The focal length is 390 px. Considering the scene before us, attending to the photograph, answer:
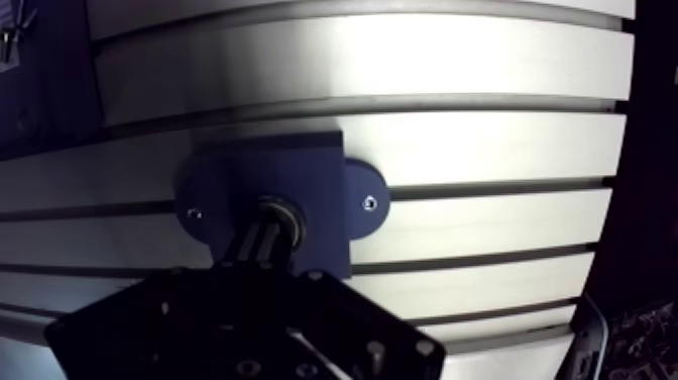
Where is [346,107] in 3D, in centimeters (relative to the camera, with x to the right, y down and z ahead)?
(0.6, -4.7, 19.4)

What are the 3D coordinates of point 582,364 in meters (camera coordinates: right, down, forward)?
(0.213, 0.141, 0.261)

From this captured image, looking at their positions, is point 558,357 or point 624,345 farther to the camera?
point 624,345

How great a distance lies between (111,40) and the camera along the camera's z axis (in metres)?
0.175

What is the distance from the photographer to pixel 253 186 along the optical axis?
0.182 metres

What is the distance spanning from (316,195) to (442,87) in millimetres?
82

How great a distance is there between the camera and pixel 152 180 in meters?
0.207

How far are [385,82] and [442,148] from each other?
0.152 ft

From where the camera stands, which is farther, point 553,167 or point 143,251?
point 143,251

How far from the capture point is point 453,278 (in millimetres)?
237

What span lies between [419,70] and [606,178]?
151 mm

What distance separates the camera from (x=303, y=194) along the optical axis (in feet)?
0.603

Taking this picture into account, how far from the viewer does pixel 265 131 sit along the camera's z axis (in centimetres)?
19.4

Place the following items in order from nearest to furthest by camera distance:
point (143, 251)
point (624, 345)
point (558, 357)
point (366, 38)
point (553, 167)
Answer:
point (366, 38)
point (553, 167)
point (143, 251)
point (558, 357)
point (624, 345)

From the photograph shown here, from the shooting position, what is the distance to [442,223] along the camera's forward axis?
8.61 inches

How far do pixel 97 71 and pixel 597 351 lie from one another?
1.368 feet

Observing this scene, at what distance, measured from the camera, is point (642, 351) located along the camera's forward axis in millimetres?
1400

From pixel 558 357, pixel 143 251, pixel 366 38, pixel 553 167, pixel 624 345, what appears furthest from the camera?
pixel 624 345

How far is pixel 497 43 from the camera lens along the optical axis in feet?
0.560

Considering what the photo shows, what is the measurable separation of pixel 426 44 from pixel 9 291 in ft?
1.295

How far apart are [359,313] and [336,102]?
4.61 inches

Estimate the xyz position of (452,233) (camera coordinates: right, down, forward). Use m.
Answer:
(0.069, 0.020, 0.221)
